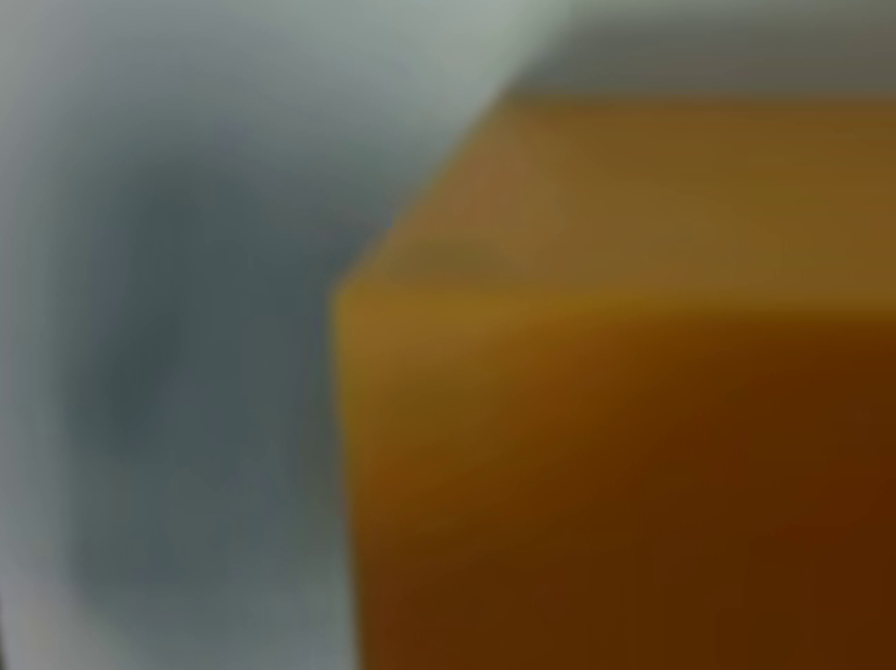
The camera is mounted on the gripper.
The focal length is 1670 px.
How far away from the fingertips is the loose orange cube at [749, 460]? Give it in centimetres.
3.5 cm.
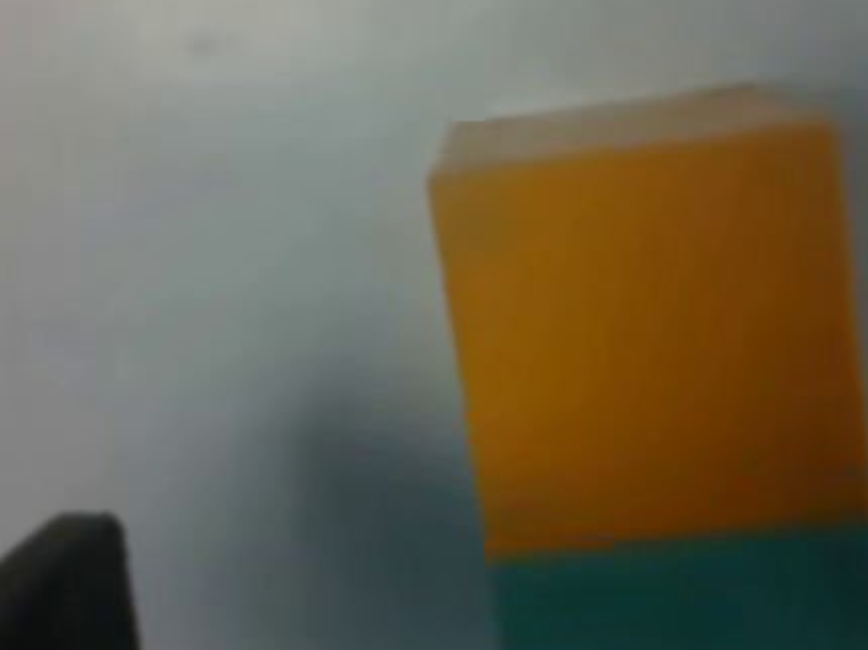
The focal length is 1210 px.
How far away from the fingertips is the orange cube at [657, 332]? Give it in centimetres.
2.8 cm.
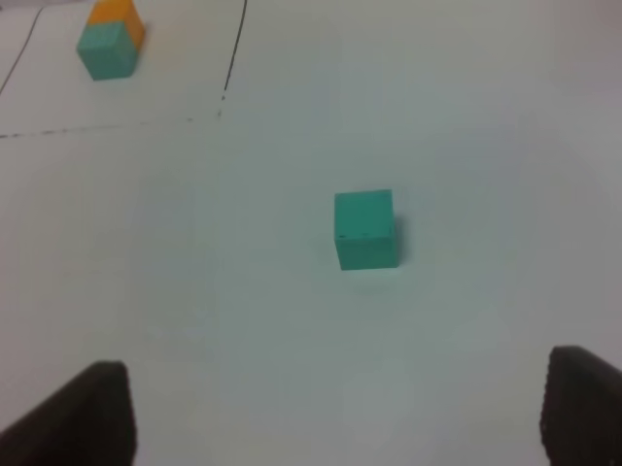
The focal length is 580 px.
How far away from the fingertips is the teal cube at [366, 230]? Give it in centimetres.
27.5 cm.
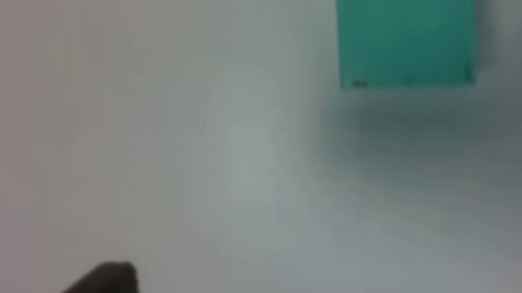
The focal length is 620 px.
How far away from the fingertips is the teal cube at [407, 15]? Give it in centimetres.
9.3 cm.
